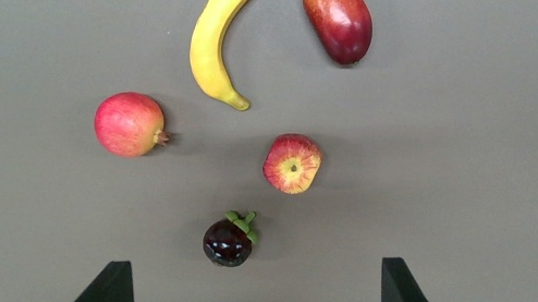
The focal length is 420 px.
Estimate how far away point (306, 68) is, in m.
0.525
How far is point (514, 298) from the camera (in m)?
0.566
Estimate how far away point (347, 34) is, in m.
0.462
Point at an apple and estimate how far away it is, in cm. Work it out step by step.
Location: (294, 159)
Edge pixels: (279, 189), (304, 136)
Span in pixels = √((304 - 279)² + (189 - 136)²) = 59 px
Actual span ≈ 6.9 cm
Distance = focal length · actual span / span in pixels = 420 · 6.9 / 59 = 49.1 cm
